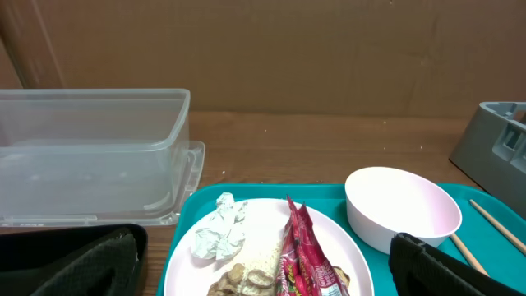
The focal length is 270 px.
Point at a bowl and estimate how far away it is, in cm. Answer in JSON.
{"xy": [399, 202], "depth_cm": 34.2}
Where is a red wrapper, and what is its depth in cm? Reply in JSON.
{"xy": [307, 276], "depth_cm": 22.0}
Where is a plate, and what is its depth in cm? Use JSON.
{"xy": [192, 272], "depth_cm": 25.3}
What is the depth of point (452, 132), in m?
0.553
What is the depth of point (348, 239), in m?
0.276
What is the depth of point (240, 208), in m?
0.296
